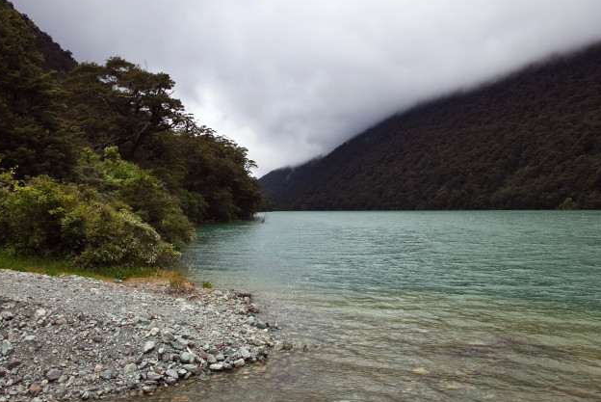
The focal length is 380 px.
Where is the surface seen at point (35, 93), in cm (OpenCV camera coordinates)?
(-1798, -731, 2575)

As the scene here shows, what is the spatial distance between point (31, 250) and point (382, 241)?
3393 cm

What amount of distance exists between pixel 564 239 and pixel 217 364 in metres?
41.8

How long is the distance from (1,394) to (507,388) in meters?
9.69

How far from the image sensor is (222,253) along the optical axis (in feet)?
102

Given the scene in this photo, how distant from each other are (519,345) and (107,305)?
448 inches

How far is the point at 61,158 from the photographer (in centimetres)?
2573

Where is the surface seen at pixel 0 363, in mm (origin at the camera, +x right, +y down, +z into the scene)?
(-5781, 3135, 7356)

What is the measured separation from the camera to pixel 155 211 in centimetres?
2836

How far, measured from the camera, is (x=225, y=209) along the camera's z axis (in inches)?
3148

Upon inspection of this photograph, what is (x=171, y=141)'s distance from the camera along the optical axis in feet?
203

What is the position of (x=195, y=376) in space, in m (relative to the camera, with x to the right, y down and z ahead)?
(-2.25, 3.76, 8.20)

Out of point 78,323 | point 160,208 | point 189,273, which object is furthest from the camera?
point 160,208

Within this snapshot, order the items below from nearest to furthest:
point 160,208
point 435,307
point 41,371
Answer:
point 41,371, point 435,307, point 160,208

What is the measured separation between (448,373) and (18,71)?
94.9ft

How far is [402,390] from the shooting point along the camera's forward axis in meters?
7.88

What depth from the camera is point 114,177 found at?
36.9m

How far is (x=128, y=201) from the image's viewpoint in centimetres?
2769

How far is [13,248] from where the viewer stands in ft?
51.7

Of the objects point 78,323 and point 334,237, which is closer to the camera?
point 78,323

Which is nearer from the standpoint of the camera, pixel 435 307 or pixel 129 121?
pixel 435 307

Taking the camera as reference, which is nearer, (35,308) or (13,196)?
(35,308)

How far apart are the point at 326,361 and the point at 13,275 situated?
9.84m
